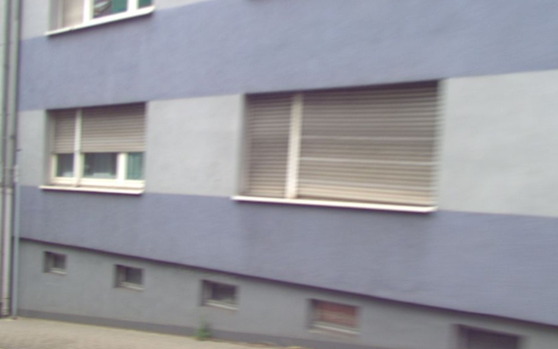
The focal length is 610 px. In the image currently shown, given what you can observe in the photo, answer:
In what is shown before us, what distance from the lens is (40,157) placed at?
457 inches

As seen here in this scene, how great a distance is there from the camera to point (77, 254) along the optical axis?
10.8 m

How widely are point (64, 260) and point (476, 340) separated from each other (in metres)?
7.50

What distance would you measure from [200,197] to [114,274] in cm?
249

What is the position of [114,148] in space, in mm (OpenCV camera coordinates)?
(-2814, -422, 10569)

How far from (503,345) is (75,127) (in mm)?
8242

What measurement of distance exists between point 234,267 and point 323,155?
1981mm

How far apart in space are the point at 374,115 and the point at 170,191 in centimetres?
350

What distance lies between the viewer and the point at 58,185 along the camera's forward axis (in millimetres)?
11558

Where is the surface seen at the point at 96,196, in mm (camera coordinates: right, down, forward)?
(-3134, 373, 10521)

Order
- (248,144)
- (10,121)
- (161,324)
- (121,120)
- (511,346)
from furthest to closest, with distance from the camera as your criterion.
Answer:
(10,121) → (121,120) → (161,324) → (248,144) → (511,346)

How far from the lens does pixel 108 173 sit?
11.1 meters

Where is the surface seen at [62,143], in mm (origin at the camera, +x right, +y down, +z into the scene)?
(-4044, -540, 11511)

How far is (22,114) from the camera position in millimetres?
12219

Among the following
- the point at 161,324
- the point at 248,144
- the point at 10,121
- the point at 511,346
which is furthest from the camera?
the point at 10,121

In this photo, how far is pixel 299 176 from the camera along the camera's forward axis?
8091 millimetres

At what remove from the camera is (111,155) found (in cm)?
1113

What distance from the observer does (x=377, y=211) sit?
281 inches

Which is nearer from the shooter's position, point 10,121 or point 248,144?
point 248,144

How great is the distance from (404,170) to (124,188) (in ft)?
17.1

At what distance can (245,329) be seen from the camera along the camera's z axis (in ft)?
27.3

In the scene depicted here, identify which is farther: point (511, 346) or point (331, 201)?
point (331, 201)

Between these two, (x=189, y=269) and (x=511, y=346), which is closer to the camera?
(x=511, y=346)
